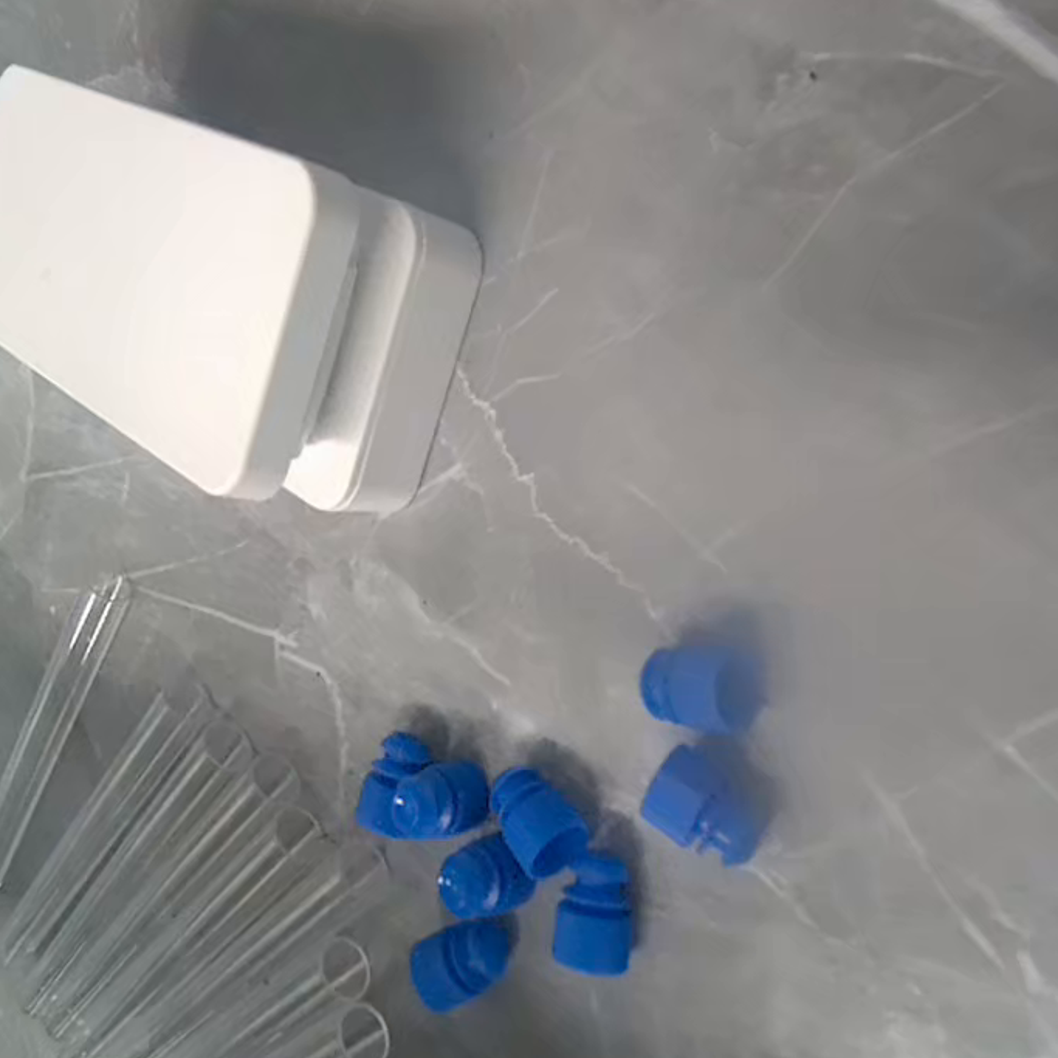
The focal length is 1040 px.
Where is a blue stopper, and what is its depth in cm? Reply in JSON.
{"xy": [699, 683], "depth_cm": 18.5}
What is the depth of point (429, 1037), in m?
0.249
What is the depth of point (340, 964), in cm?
26.9
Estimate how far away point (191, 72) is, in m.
0.315
